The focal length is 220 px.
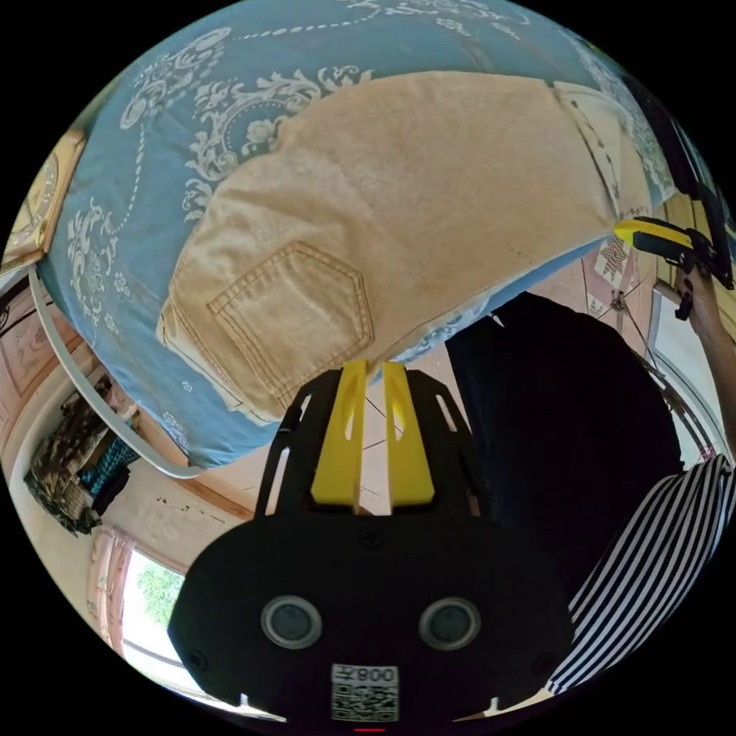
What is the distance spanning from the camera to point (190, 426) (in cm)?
40.7

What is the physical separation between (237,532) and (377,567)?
40mm

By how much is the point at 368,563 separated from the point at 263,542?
1.11 inches

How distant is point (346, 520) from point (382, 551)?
0.013 metres

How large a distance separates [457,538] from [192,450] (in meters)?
0.641

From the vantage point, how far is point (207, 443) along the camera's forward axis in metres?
0.428

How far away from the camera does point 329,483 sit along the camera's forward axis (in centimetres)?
6.5

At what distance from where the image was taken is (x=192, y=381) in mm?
340

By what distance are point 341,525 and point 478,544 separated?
0.121ft

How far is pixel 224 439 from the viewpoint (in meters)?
0.423

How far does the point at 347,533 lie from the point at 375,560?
0.033 ft

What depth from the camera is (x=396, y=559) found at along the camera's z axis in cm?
4.1

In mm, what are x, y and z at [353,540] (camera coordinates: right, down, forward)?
(-4, 44, 45)

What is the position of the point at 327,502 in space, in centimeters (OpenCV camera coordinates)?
(-1.3, 4.3, 6.1)

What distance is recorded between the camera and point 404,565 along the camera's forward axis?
0.040 metres

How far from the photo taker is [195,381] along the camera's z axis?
34.0cm

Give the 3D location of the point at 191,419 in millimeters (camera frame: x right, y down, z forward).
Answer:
(-404, 116, 397)

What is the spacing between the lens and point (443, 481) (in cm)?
6.4
